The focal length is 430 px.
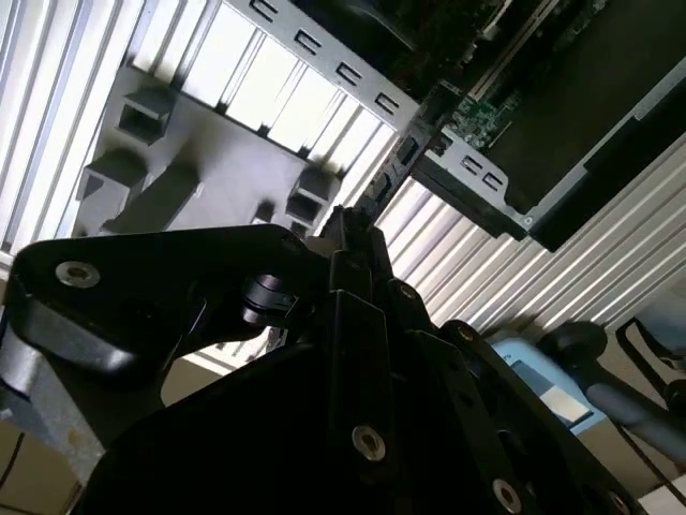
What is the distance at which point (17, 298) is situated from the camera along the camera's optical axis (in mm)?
63

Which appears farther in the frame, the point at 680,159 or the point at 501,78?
the point at 680,159

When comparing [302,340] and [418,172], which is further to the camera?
[418,172]

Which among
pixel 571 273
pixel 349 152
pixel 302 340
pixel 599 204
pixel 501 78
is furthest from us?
pixel 571 273

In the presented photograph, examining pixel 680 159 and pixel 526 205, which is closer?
pixel 526 205

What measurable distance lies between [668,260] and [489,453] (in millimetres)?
499

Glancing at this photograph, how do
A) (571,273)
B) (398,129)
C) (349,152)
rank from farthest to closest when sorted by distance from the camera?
1. (571,273)
2. (349,152)
3. (398,129)

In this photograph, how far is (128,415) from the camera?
63 mm

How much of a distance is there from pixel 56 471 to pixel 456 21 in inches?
92.14

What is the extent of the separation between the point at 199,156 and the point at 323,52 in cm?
22.1

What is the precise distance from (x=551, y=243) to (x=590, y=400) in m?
0.312

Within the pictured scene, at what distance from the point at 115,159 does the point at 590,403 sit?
0.574m

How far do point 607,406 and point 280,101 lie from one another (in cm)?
44.7

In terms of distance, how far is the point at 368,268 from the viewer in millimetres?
120

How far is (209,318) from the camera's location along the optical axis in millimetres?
96

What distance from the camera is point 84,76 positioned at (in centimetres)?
34.4

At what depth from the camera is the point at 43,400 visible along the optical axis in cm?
6.5

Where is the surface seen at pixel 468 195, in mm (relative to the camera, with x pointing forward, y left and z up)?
(246, -74, 35)

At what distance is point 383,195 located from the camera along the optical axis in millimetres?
156

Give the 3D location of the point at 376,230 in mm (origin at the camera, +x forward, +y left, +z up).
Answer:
(155, -13, 10)

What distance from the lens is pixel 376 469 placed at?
0.060m

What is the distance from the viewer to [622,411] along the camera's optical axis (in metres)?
0.431

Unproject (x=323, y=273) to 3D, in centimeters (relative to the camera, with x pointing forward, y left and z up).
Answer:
(11.3, 0.5, -0.4)
